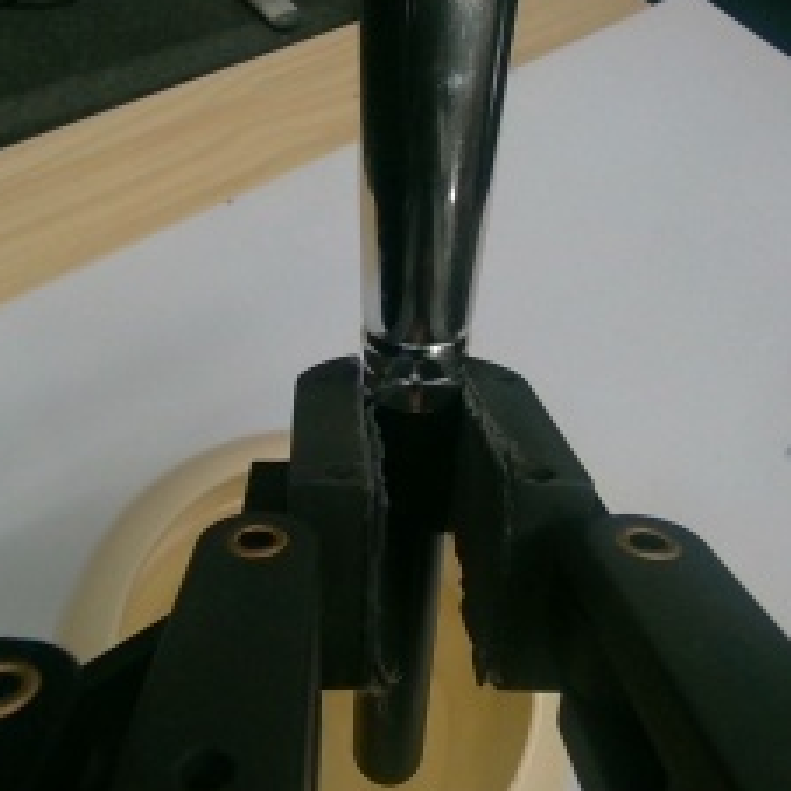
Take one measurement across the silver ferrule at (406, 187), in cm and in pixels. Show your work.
True size ≈ 1.4 cm
Edge pixels: (361, 182), (486, 196)
Size in pixels = sqrt((486 - 361)^2 + (196 - 182)^2) = 126 px
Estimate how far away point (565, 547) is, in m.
0.075
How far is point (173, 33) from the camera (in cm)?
140.8
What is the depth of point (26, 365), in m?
0.271
